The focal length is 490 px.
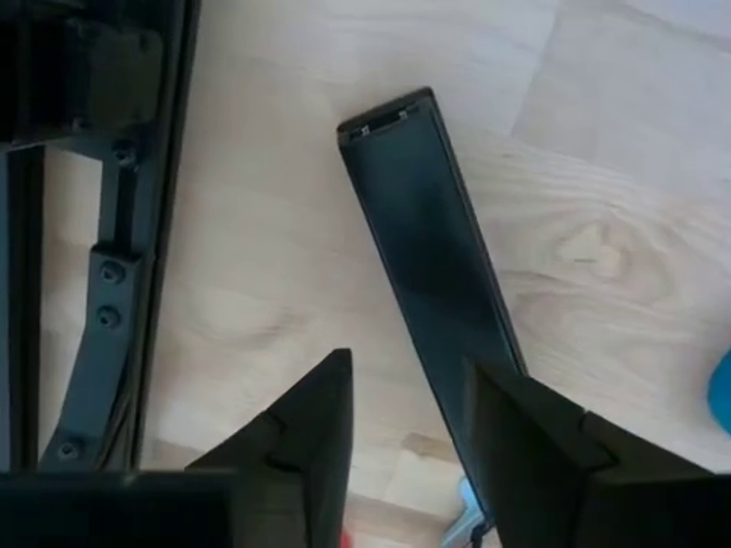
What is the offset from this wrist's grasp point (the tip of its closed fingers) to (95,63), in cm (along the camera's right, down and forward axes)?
(-7.2, -7.0, 0.5)

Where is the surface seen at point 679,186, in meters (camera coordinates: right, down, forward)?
(0.117, -0.033, 0.184)

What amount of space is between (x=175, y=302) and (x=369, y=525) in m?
0.16

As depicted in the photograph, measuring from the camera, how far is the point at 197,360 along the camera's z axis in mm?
242

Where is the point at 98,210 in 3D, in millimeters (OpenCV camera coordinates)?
(-112, -26, 204)

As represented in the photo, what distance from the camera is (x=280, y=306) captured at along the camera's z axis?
0.23 m

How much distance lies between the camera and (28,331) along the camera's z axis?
8.75 inches

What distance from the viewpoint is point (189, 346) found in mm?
239

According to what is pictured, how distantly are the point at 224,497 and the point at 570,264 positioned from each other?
7.51 inches

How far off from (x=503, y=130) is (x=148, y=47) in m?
0.12

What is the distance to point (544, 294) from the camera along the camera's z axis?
0.678 feet

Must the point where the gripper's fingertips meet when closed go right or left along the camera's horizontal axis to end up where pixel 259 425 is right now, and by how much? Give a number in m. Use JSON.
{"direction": "left", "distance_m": 0.024}

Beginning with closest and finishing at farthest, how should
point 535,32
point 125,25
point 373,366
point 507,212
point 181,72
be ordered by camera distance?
1. point 125,25
2. point 181,72
3. point 535,32
4. point 507,212
5. point 373,366

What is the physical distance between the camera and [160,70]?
13.4 cm

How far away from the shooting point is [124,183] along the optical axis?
7.09 inches

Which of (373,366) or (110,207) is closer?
(110,207)

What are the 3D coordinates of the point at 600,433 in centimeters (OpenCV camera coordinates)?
(3.3, 2.2, 6.8)

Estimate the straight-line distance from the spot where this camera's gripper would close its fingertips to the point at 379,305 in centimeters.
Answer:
10.9

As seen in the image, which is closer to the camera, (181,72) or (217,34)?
(181,72)

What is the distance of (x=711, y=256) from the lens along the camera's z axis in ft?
0.63

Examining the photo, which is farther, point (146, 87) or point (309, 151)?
point (309, 151)

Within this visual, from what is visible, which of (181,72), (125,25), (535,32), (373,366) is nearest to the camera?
(125,25)

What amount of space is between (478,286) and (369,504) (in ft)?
0.48

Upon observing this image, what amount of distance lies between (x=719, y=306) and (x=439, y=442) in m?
0.14

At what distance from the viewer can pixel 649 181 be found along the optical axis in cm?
18.5

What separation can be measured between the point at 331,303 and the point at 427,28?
0.12 m

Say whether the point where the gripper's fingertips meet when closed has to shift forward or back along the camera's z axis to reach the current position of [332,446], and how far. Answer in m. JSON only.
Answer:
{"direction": "back", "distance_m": 0.033}
